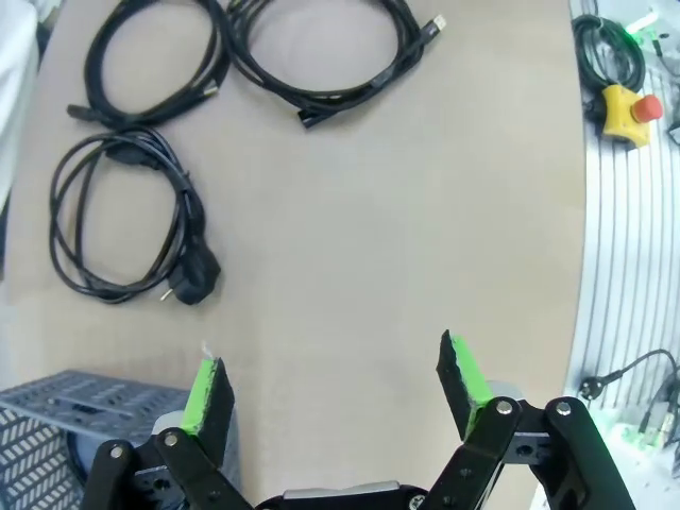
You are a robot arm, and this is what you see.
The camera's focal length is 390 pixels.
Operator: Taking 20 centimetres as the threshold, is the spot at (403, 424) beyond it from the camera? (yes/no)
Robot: yes
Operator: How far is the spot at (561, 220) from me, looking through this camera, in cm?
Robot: ~32.1 centimetres
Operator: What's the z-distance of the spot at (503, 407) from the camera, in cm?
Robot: ~9.1 centimetres
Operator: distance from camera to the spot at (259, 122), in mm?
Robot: ~313 millimetres
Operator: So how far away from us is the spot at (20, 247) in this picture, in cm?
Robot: ~30.7 centimetres
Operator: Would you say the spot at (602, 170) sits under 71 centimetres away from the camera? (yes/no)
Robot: yes
